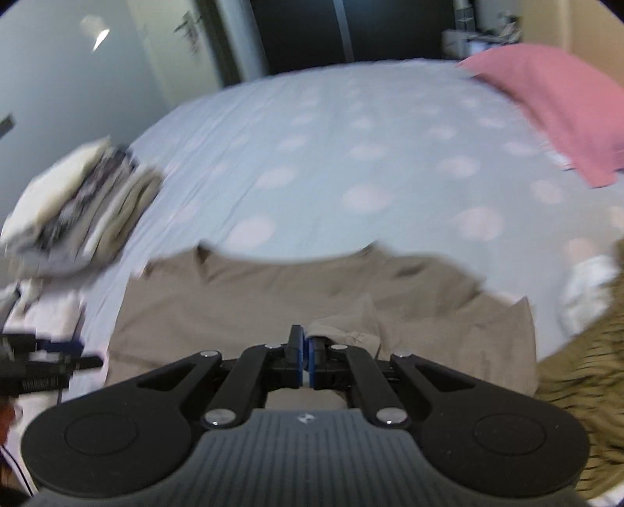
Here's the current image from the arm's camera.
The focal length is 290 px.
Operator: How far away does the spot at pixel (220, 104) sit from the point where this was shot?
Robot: 1.064 m
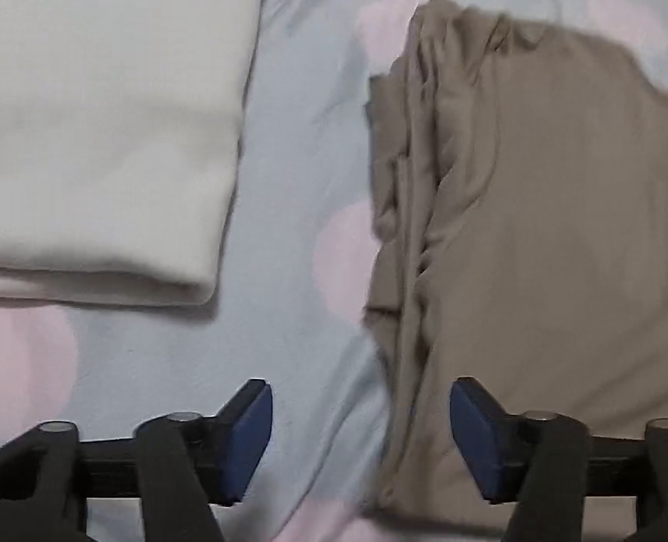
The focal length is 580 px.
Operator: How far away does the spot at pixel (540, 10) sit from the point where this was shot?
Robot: 0.350 m
